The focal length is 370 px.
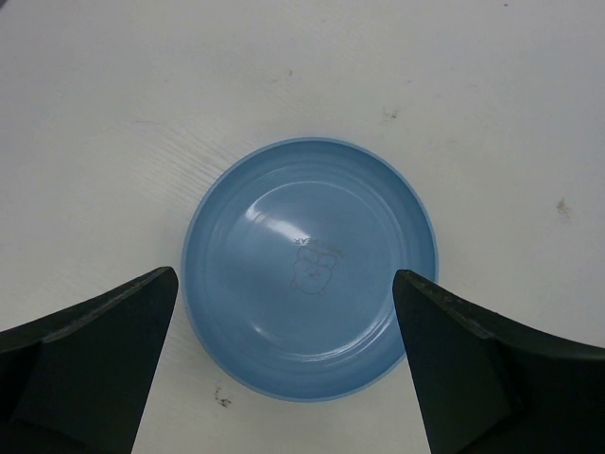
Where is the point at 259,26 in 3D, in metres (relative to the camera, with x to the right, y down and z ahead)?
(-0.032, -0.166, 0.296)

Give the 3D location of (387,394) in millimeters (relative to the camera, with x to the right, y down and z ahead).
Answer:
(75, 138, 312)

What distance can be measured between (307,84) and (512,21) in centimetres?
21.2

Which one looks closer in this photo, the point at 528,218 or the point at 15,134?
the point at 15,134

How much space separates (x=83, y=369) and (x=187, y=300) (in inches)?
6.92

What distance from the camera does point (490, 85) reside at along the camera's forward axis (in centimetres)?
33.7

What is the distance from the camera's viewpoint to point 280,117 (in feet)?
0.98

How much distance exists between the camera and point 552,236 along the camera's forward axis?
0.35 m

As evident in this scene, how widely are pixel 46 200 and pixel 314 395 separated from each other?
24.4 centimetres

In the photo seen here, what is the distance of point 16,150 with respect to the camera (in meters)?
0.26

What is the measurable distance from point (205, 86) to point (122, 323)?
0.23 m

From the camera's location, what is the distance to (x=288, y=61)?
0.30 metres

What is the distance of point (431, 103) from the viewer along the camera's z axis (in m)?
0.33

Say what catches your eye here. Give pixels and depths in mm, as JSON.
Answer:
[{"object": "blue plate", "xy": [309, 270], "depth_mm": 295}, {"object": "desk", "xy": [492, 95], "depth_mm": 337}]

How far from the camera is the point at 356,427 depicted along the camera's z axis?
1.006 feet

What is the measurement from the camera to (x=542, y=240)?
0.34 meters

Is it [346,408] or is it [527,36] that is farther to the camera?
[527,36]

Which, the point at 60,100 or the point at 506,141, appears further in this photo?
the point at 506,141
